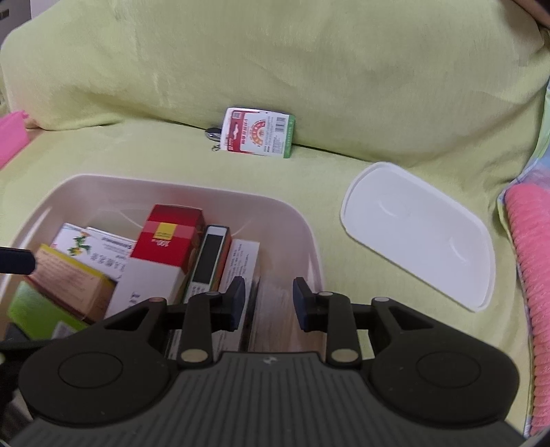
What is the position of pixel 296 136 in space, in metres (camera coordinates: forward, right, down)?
(0.468, 0.052, -0.159)

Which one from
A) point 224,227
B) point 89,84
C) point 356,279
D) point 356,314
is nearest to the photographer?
point 356,314

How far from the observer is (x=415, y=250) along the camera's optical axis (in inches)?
12.35

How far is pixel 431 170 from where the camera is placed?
0.432 m

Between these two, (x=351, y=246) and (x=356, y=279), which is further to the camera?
(x=351, y=246)

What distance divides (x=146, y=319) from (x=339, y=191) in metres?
0.362

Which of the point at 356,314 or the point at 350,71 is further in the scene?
the point at 350,71

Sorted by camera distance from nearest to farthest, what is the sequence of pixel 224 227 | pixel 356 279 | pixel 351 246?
pixel 224 227 < pixel 356 279 < pixel 351 246

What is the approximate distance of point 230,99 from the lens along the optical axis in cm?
44.1

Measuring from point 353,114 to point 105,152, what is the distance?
51.8 cm

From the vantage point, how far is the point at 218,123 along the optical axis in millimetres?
494

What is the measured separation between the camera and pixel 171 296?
0.154m

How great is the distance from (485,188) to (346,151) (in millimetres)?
323

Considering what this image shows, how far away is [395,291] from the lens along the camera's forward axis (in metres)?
0.273

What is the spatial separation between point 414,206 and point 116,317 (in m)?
0.425

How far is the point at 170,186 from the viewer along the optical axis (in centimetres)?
20.3

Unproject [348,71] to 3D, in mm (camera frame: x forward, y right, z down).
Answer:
(344, 125, -236)

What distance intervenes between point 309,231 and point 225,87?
372 mm

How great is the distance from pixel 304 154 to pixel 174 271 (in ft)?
1.188

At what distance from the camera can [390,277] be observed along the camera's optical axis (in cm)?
28.5

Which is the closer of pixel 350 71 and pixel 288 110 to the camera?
pixel 350 71

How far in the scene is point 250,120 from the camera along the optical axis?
0.439 meters

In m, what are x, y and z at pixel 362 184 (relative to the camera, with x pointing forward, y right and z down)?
(0.406, 0.155, -0.061)
